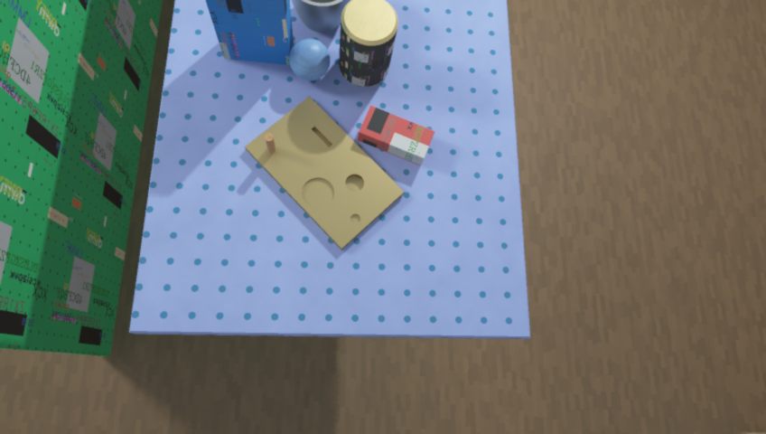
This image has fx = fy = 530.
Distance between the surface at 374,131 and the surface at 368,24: 14 centimetres
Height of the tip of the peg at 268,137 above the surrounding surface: 4 centimetres
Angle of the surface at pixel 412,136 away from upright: 90 degrees
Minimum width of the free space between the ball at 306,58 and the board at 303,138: 2 centimetres
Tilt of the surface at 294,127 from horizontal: 0 degrees
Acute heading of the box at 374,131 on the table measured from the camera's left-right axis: 21 degrees
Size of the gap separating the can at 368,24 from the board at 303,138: 6 centimetres
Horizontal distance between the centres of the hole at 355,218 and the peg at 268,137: 15 centimetres
